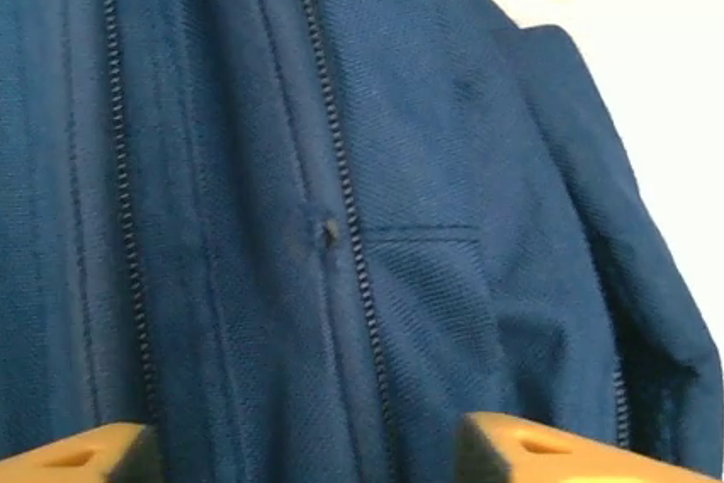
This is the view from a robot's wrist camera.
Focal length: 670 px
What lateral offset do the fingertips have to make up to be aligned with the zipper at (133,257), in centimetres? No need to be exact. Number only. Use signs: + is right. -3
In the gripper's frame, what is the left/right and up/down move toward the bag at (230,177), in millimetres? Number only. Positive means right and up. (-12, 28)
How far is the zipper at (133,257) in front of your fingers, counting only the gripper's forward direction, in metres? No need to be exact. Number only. 0.02
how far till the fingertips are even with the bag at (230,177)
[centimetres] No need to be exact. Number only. 3
